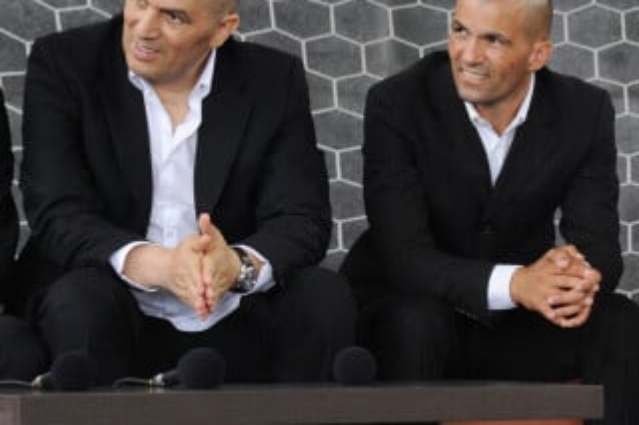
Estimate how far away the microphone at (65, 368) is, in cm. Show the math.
Opposite edges: (34, 381), (97, 381)
Physical span across the view ≈ 6.1 cm
Apparent span = 97 − 34 = 63 px
Focal length ≈ 3630 px
Distance from the camera = focal length × physical span / apparent span = 3630 × 6.1 / 63 = 351.5 cm
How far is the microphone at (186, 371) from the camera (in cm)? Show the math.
Opposite edges: (152, 378), (225, 378)
Physical span across the view ≈ 7.3 cm
Apparent span = 225 − 152 = 73 px
Distance from the camera = focal length × physical span / apparent span = 3630 × 7.3 / 73 = 363.0 cm
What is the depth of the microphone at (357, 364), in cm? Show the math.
Opposite edges: (332, 365), (376, 365)
Physical span across the view ≈ 4.7 cm
Apparent span = 376 − 332 = 44 px
Distance from the camera = focal length × physical span / apparent span = 3630 × 4.7 / 44 = 387.8 cm
